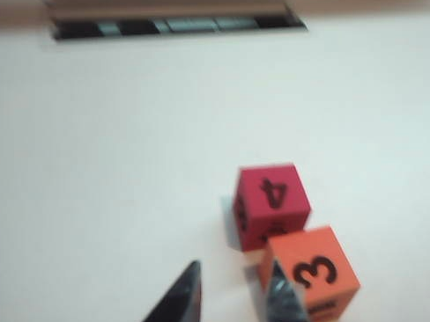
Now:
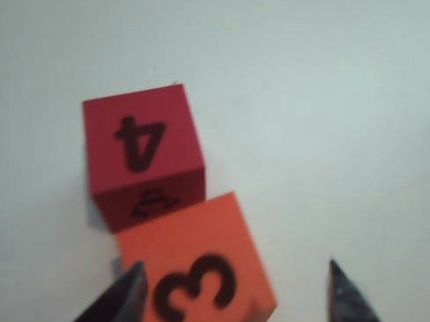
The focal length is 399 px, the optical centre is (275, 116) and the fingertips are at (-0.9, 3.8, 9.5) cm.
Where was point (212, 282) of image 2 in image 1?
[323, 270]
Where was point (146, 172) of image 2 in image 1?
[280, 209]
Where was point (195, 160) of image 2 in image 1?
[305, 205]
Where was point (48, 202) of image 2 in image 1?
[202, 229]
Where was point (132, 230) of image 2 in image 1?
[276, 237]
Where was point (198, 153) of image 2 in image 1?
[307, 202]
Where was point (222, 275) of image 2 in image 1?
[328, 267]
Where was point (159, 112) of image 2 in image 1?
[283, 178]
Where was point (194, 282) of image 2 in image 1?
[313, 268]
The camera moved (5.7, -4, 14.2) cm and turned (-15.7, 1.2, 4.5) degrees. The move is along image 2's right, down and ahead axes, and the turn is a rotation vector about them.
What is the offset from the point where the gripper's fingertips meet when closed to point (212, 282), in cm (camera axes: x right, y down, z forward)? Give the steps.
In image 1: (323, 270)
Lens distortion: small
Corrected for the turn = (323, 270) rotated by (15.7, -1.2, -4.5) degrees = (319, 150)
Disparity in y = 150 - 282 = -132 px
Pixels from centre = 150 - 116 = 34 px
Depth = (focal length × move down - pixels from centre × move ahead) / disparity = (399 × (-4) - 34 × 14.2) / (-132) = (-1596 - 482.8) / (-132) = -2078.8 / (-132) = 15.7 cm
Right of the camera = (x - centre x) × depth / focal length = (212 - 275) × 15.7 / 399 = -2.5 cm
Down from the camera = (y - centre y) × depth / focal length = (282 - 116) × 15.7 / 399 = 6.5 cm
From the fingertips = (right, down, depth) - fingertips = (-2.5, 6.5, 15.7) - (-0.9, 3.8, 9.5) = (-1.6, 2.7, 6.2) cm
Would closing now pinch that exact spot? no
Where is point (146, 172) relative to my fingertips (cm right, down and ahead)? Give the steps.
In image 1: (280, 209)
Lens distortion: small
Corrected for the turn = (280, 209) rotated by (15.7, -1.2, -4.5) degrees = (274, 98)
Disparity in x = 274 - 146 = 128 px
Pixels from centre = 274 - 275 = -1 px
Depth = (focal length × move right - pixels from centre × move ahead) / disparity = (399 × 5.7 - (-1) × 14.2) / 128 = (2274.3 - (-14.2)) / 128 = 2288.5 / 128 = 17.9 cm
Right of the camera = (x - centre x) × depth / focal length = (146 - 275) × 17.9 / 399 = -5.8 cm
Down from the camera = (y - centre y) × depth / focal length = (172 - 116) × 17.9 / 399 = 2.5 cm
From the fingertips = (right, down, depth) - fingertips = (-5.8, 2.5, 17.9) - (-0.9, 3.8, 9.5) = (-4.9, -1.3, 8.4) cm
Would closing now pinch that exact spot? no
